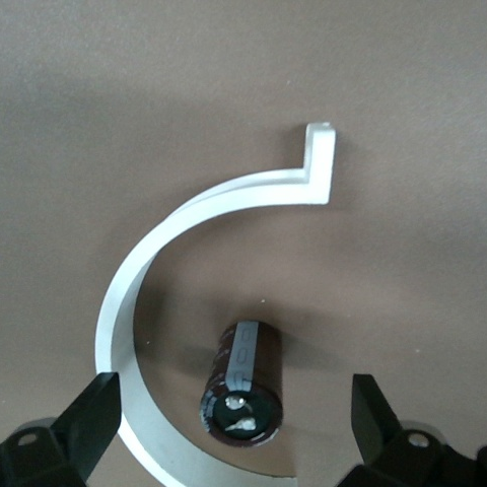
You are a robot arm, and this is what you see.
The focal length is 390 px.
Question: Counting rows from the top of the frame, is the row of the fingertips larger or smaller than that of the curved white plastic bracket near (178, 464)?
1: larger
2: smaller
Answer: 2

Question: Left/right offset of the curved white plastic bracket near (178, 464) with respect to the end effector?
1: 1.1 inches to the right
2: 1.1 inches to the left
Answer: 2

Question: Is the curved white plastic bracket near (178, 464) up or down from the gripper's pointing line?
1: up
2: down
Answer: 2

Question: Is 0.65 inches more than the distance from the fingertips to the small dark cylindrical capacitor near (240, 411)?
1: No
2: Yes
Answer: 1

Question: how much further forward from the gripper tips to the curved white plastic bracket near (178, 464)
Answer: 0.5 inches

